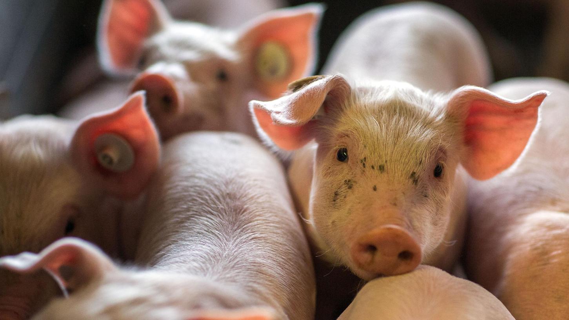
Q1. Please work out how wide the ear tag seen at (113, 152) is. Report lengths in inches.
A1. 1.3 in

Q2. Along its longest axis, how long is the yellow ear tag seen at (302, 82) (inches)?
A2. 1.1 in

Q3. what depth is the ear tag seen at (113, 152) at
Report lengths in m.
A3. 0.588 m

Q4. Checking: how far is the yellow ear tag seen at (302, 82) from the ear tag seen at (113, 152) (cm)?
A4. 15.0 cm

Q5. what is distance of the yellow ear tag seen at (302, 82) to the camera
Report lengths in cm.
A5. 53.8 cm

